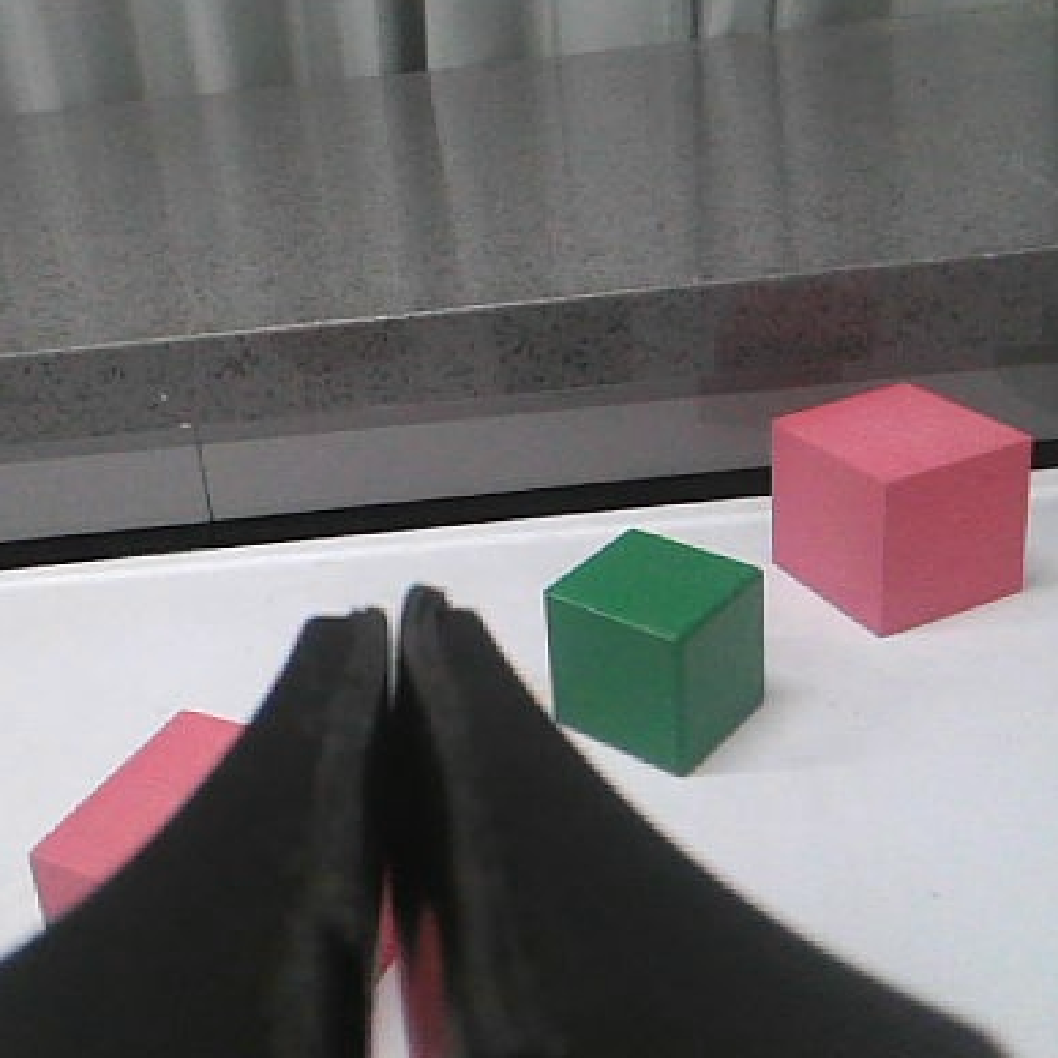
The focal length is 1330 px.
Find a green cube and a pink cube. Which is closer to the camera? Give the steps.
Green cube: pixel (655, 620), depth ≈ 39.3 cm
Pink cube: pixel (898, 484), depth ≈ 43.6 cm
Depths: 39.3 < 43.6
Closer: green cube
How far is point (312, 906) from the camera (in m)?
0.074
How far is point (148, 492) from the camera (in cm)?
57.0
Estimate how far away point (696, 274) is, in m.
0.533
